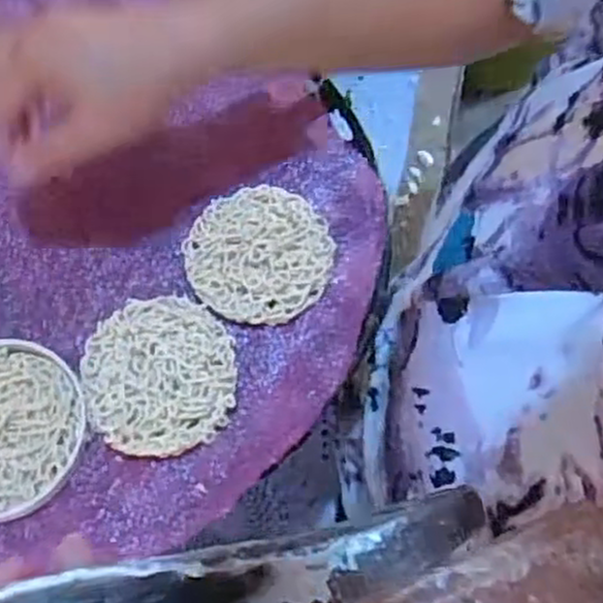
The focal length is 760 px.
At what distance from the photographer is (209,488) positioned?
371mm

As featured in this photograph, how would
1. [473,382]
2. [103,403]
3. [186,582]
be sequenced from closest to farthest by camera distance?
[186,582], [473,382], [103,403]

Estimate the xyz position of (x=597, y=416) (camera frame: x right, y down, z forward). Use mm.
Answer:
(100, 38, 276)

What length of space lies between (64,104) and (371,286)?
18.3cm

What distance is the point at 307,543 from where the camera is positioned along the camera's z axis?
22.0cm

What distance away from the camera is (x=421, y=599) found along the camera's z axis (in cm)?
16.8

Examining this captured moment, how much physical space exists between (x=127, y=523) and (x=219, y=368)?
0.281ft

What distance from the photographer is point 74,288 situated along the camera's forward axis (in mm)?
414

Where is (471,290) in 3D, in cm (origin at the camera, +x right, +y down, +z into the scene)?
(7.2, -0.6, 33.5)

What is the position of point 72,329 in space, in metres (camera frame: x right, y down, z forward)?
(-0.125, 0.015, 0.406)

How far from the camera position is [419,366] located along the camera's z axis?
0.357 m

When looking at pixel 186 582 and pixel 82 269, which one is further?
pixel 82 269

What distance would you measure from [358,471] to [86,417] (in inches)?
7.69

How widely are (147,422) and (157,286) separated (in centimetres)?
7.8

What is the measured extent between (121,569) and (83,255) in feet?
0.825

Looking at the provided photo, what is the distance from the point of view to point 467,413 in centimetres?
32.5

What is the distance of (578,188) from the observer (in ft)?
0.992

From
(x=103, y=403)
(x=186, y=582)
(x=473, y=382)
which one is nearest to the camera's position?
(x=186, y=582)

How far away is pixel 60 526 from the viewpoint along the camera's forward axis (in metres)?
0.364

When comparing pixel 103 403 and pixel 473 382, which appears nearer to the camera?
pixel 473 382

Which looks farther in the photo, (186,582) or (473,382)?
(473,382)

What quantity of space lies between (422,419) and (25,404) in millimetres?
194

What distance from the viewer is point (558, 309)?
309mm
